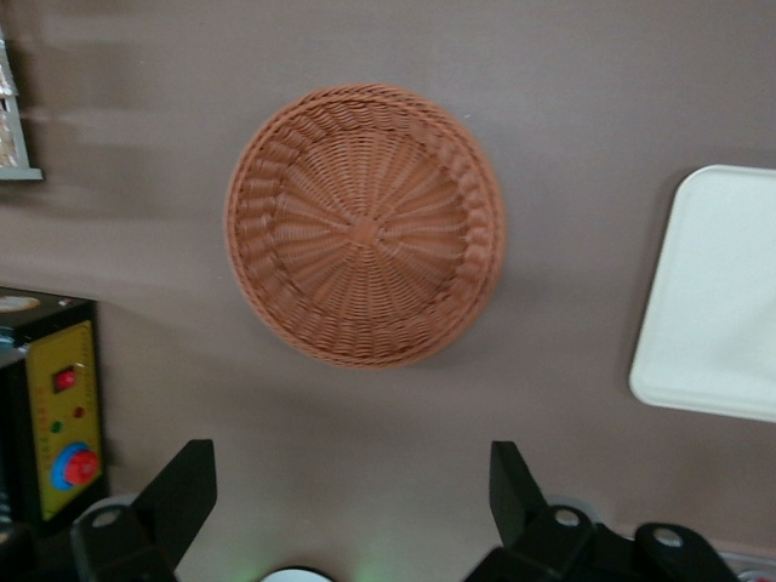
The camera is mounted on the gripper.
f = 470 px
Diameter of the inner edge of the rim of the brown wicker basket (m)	0.274 m
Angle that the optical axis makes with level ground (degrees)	74°
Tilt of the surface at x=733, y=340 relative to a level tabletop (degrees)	0°
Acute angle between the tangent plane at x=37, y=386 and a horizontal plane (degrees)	90°
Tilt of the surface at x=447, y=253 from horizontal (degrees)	4°
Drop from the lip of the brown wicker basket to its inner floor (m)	0.048 m
